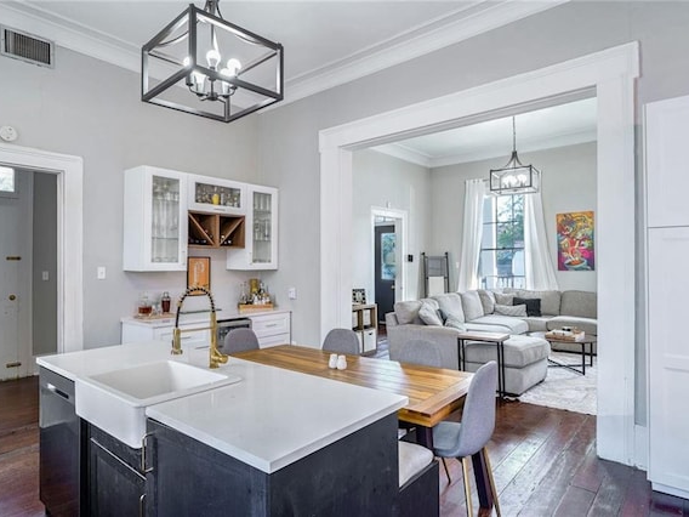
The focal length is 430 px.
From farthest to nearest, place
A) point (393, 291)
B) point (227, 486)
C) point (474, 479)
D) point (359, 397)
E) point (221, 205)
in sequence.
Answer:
point (393, 291) → point (221, 205) → point (474, 479) → point (359, 397) → point (227, 486)

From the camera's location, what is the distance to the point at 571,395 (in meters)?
4.44

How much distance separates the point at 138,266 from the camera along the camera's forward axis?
3.93 meters

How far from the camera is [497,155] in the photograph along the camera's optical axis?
27.0 feet

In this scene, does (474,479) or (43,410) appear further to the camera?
(474,479)

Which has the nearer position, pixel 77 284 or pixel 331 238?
pixel 77 284

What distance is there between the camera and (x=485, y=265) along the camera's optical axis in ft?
27.9

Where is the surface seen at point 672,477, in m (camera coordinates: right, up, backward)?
(1.82, -1.21, -2.46)

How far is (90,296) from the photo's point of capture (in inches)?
151

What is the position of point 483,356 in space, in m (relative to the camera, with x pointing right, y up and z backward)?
(1.45, -1.02, -4.58)

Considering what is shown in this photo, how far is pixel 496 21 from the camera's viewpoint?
133 inches

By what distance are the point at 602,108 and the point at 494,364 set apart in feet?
6.67

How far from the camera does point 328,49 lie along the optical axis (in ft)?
13.2

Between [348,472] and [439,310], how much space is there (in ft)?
16.4

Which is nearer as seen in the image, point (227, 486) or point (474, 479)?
point (227, 486)

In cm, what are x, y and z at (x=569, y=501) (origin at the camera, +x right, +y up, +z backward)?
(127, -138, -249)

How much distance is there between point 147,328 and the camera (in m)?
3.78

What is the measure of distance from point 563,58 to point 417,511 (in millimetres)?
3082

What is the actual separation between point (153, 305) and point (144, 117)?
1.88 m

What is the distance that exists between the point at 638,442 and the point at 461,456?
157 centimetres

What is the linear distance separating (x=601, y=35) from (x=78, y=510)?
4.04m

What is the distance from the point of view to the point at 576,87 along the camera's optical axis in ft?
10.1

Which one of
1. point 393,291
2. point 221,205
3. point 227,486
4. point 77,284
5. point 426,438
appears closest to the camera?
point 227,486
